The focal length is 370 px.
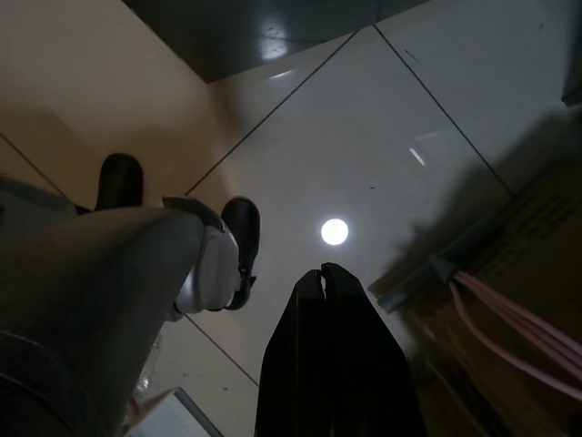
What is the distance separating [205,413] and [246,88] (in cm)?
57.6

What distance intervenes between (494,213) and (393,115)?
0.22 metres

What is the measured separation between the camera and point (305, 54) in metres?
0.58

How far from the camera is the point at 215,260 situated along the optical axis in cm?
30.2

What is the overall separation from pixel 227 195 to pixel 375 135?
25.7cm

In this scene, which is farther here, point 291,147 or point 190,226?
point 291,147

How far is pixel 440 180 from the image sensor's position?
605 mm

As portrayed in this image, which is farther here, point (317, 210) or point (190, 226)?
point (317, 210)

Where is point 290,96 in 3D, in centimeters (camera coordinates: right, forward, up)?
(-0.5, 58.4, 18.6)

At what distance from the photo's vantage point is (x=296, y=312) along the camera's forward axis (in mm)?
82

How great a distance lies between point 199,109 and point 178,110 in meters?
0.04

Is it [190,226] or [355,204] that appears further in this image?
[355,204]

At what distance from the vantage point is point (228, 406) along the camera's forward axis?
672 millimetres

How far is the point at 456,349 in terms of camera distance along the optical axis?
0.47 m

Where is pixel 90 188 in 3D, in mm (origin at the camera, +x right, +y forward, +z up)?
(-343, 616, 43)

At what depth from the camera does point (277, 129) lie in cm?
59.0

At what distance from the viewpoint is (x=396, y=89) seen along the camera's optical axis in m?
0.58
